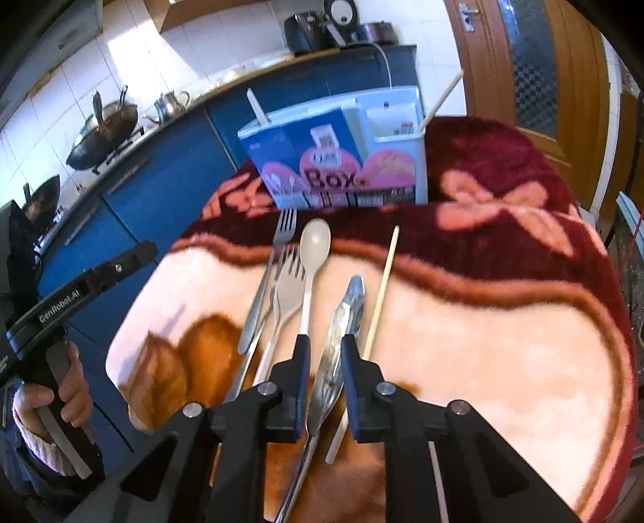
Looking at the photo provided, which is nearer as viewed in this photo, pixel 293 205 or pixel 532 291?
pixel 532 291

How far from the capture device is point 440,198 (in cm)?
25.2

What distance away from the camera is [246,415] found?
65 millimetres

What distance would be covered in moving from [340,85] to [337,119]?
887 millimetres

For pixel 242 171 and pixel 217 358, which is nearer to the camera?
pixel 217 358

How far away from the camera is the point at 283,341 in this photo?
0.177 m

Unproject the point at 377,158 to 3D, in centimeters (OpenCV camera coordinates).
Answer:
(5.0, -10.9, 20.0)

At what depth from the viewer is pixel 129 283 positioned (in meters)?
0.586

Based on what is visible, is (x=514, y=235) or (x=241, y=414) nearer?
(x=241, y=414)

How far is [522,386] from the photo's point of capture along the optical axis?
10.0cm

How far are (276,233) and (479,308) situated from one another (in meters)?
0.210

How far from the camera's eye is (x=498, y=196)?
219 mm

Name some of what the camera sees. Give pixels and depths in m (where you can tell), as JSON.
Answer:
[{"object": "beige spoon", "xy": [314, 250], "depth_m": 0.216}, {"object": "metal fork", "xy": [256, 308], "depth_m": 0.207}, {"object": "shiny metal utensil", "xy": [342, 326]}, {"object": "loose chopstick", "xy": [380, 290], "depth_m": 0.177}, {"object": "light-blue utensil box", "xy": [342, 157], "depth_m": 0.205}, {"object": "white stick", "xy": [256, 107], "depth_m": 0.241}]

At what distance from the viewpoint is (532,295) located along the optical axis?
13.1 centimetres

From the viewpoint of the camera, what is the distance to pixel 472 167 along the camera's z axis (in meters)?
0.243

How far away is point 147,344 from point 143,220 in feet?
1.679

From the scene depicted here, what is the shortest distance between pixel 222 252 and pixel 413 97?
0.274 meters

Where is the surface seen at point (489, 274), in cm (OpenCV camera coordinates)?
(12.5, -0.4, 15.6)
